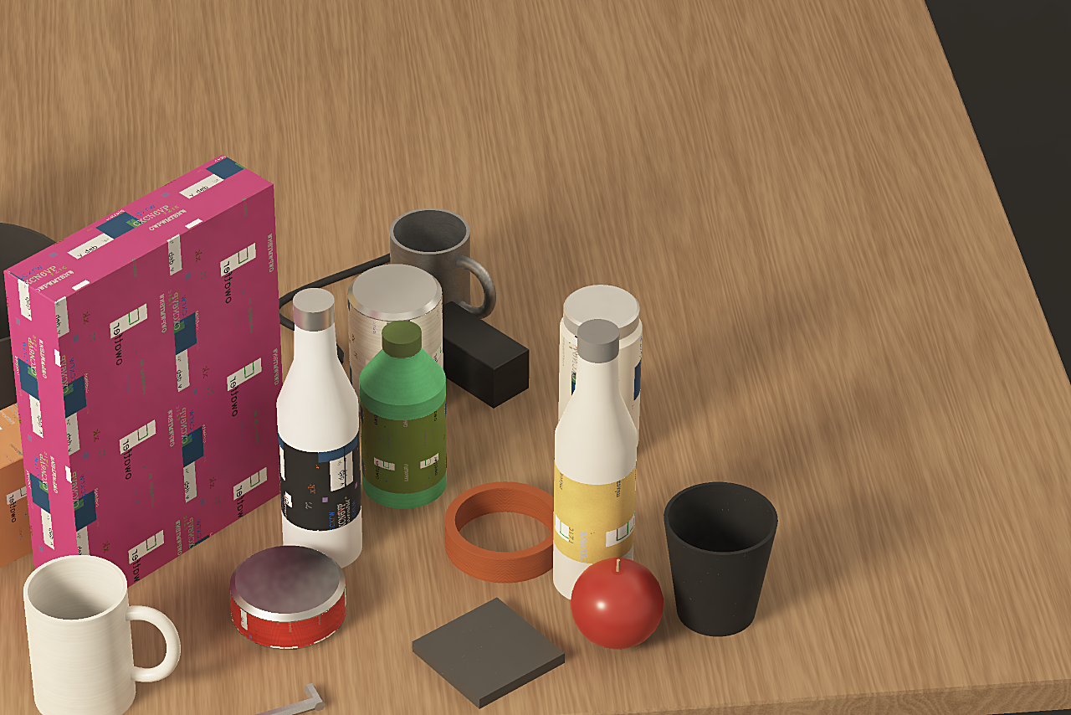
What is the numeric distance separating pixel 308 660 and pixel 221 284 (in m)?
0.282

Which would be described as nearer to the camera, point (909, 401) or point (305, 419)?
point (305, 419)

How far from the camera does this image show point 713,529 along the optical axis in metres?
2.594

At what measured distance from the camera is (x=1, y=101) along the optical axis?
3.144 m

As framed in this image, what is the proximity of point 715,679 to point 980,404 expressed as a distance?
39.7 cm

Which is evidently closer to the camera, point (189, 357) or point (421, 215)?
point (189, 357)

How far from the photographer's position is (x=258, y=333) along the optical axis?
2597 mm

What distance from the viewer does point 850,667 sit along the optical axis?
8.364 feet

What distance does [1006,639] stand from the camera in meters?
2.576

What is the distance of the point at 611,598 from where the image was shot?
2524mm

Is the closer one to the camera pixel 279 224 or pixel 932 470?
pixel 932 470

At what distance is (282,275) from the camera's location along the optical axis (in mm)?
2934

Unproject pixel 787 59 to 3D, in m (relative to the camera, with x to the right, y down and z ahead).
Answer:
(0.232, -0.274, 3.211)

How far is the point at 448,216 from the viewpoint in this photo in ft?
9.415

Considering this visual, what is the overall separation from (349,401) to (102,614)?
0.251 m

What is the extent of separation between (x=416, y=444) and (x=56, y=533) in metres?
0.283

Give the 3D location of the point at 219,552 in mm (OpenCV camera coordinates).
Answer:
(-239, 148, 2647)
